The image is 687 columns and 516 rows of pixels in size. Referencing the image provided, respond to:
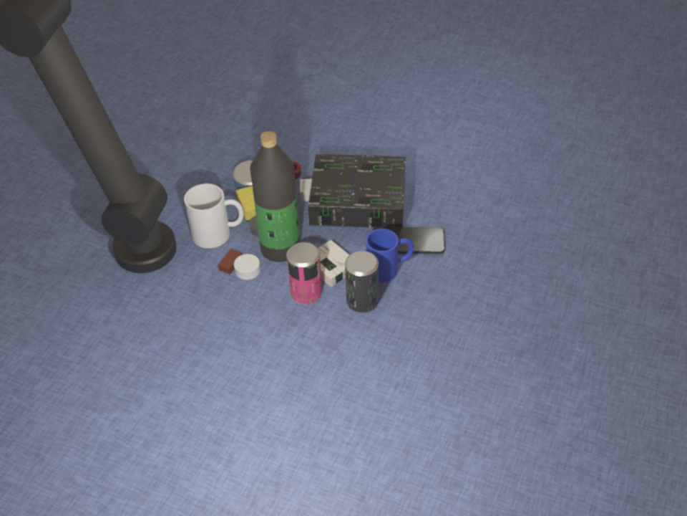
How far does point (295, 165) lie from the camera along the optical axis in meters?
2.186

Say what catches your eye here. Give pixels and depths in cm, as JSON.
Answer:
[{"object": "can", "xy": [361, 282], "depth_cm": 181.7}, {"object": "block", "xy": [305, 189], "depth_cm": 210.7}]

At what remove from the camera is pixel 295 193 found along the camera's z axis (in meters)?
1.896

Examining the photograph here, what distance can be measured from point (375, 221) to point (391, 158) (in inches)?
6.85

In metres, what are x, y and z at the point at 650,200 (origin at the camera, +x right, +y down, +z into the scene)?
(0.692, -0.130, 2.096)

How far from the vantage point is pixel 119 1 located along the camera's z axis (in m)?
2.724

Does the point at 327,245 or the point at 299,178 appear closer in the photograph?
the point at 327,245

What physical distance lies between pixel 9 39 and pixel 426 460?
40.70 inches

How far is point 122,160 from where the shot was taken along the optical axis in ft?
5.972

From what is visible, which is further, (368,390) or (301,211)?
(301,211)

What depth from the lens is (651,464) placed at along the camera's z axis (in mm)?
1640

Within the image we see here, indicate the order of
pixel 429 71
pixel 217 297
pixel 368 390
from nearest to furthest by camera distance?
1. pixel 368 390
2. pixel 217 297
3. pixel 429 71

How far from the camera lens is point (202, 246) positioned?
2.029 meters

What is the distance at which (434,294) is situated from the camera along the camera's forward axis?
192.2 centimetres

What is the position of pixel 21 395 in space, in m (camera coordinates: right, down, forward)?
(-0.615, 0.263, 1.774)

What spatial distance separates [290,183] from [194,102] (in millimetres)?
647

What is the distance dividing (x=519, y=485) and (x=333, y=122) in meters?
1.065

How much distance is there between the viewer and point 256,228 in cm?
203.5
